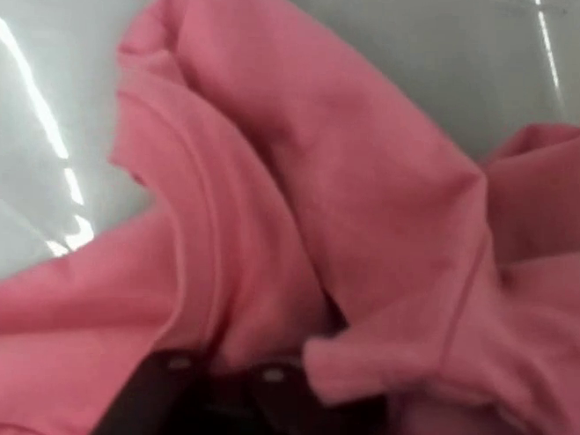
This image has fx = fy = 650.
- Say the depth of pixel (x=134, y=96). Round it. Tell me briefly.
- Pixel (x=134, y=96) appears at a camera distance of 14 cm.
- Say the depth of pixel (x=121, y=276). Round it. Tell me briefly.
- Pixel (x=121, y=276) appears at a camera distance of 15 cm.
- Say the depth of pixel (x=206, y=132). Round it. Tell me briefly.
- Pixel (x=206, y=132) appears at a camera distance of 14 cm.
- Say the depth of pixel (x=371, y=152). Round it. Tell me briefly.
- Pixel (x=371, y=152) appears at a camera distance of 14 cm.
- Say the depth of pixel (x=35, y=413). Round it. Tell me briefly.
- Pixel (x=35, y=413) appears at a camera distance of 14 cm.
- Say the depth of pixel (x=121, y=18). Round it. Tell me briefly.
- Pixel (x=121, y=18) appears at a camera distance of 16 cm.
